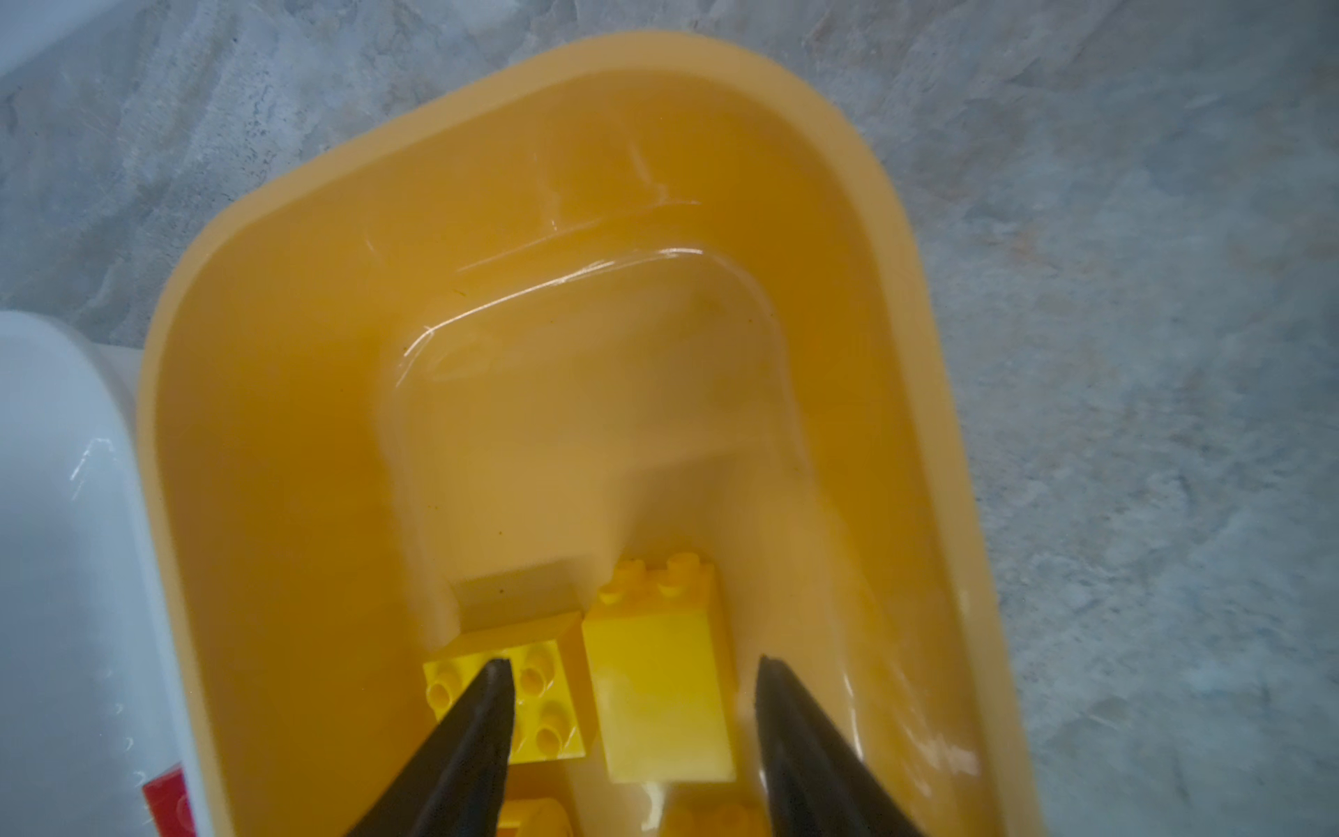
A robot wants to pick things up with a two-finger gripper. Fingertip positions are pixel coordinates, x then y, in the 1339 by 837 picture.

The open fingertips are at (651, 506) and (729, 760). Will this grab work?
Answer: Yes

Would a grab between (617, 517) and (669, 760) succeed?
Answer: Yes

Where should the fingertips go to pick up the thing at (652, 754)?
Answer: [[582, 644], [769, 626]]

